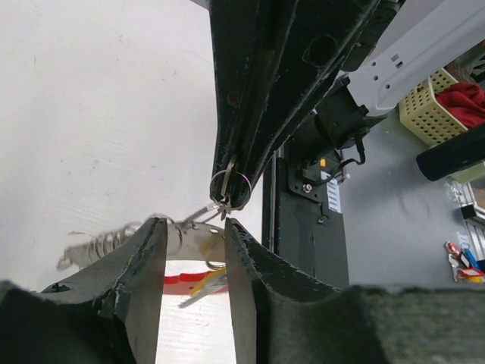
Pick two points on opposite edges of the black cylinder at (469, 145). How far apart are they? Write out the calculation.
Real span ≈ 6.7 cm
Opposite edges: (463, 132), (478, 162)
Span in the image = sqrt((478 - 463)^2 + (162 - 132)^2) = 34 px
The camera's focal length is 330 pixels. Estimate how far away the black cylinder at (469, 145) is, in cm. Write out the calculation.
Depth = focal length * real span / span in the image = 330 * 6.7 / 34 = 65.0 cm
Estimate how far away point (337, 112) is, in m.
0.466
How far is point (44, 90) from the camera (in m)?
0.399
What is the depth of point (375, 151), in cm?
69.0
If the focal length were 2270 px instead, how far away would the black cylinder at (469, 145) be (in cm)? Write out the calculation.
Depth = focal length * real span / span in the image = 2270 * 6.7 / 34 = 447.3 cm
